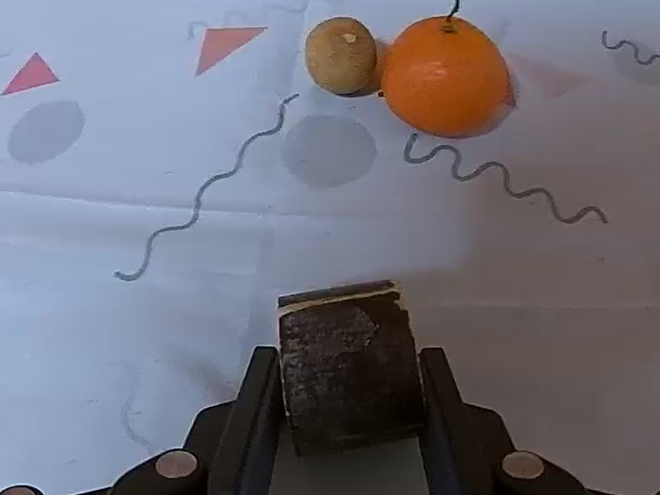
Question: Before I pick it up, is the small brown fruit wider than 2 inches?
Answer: no

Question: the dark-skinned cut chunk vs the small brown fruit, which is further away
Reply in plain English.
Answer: I'd go with the small brown fruit.

